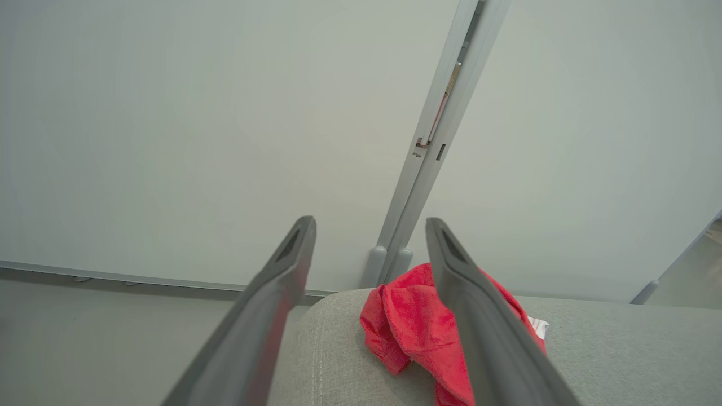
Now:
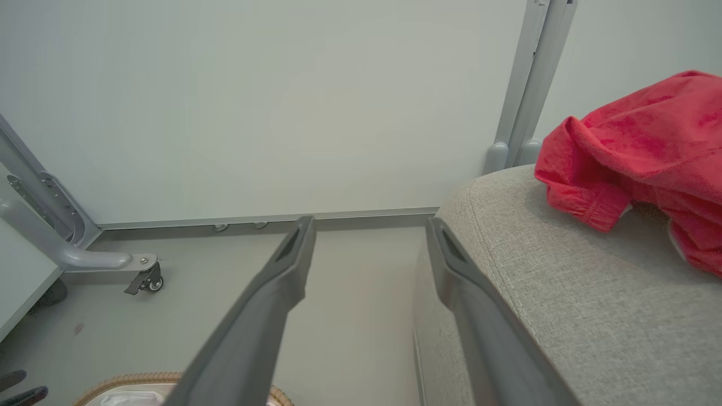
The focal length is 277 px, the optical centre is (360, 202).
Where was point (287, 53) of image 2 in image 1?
[203, 137]
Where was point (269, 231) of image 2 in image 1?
[137, 291]
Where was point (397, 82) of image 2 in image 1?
[300, 183]
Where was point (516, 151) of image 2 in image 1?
[393, 256]
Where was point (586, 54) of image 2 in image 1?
[447, 196]
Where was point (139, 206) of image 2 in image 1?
out of view
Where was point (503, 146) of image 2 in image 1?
[383, 250]
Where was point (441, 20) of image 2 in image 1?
[343, 147]
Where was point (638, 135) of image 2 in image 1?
[417, 312]
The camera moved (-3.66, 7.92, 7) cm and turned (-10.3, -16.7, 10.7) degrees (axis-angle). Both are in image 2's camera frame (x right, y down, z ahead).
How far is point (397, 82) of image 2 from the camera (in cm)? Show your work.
Match in image 1: (300, 183)
Lens distortion: small
Corrected for the turn = (300, 183) rotated by (10.3, 16.7, -10.7) degrees = (374, 137)
Disparity in y = 137 - 82 = 55 px
Pixels from centre = 137 - 202 = -65 px
Depth = (focal length * move down - pixels from centre * move ahead) / disparity = (277 * 7.92 - (-65) * 7) / 55 = (2193.84 - (-455)) / 55 = 2648.84 / 55 = 48.2 cm
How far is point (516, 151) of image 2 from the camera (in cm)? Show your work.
Match in image 1: (393, 256)
Lens distortion: small
Corrected for the turn = (393, 256) rotated by (10.3, 16.7, -10.7) degrees = (484, 192)
Disparity in y = 192 - 151 = 41 px
Pixels from centre = 192 - 202 = -10 px
Depth = (focal length * move down - pixels from centre * move ahead) / disparity = (277 * 7.92 - (-10) * 7) / 41 = (2193.84 - (-70)) / 41 = 2263.84 / 41 = 55.2 cm
